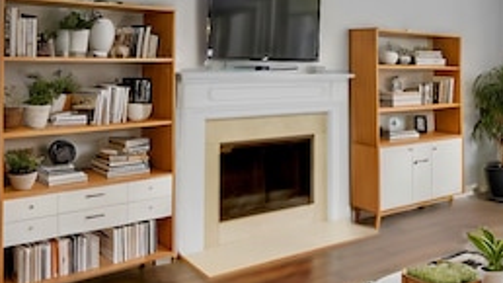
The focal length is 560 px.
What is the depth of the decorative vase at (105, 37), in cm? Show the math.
Endpoints: (104, 16), (104, 57)
Actual span ≈ 25.0 cm
Apparent span = 57 - 16 = 41 px
Distance = focal length · actual span / apparent span = 560 · 25.0 / 41 = 341.5 cm
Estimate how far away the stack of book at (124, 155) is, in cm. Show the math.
Endpoints: (92, 158), (150, 158)
Actual span ≈ 36.9 cm
Apparent span = 150 - 92 = 58 px
Distance = focal length · actual span / apparent span = 560 · 36.9 / 58 = 356.3 cm
